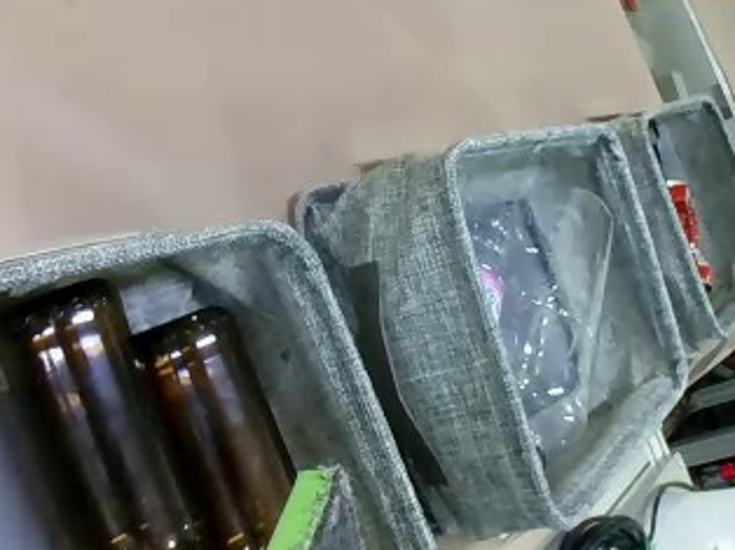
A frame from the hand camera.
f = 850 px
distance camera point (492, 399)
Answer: It's 423 millimeters away.
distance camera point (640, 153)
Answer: It's 695 millimeters away.
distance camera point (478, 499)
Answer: It's 446 millimeters away.
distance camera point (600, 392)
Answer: It's 653 millimeters away.
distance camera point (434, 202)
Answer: It's 425 millimeters away.
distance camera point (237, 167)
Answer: It's 474 millimeters away.
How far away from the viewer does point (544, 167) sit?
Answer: 642 millimeters, roughly.
